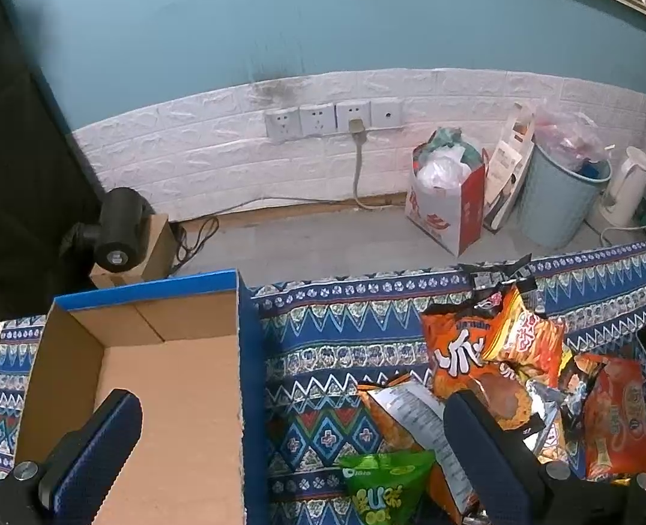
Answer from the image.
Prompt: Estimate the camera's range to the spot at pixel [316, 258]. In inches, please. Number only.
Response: 38.0

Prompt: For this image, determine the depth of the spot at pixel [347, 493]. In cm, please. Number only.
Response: 27.4

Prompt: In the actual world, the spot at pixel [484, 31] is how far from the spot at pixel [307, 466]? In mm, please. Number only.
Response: 915

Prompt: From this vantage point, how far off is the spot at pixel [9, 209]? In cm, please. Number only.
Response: 53.7

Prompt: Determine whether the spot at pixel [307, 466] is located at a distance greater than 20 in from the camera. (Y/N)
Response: N.

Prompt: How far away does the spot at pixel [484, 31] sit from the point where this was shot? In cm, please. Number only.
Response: 68.0

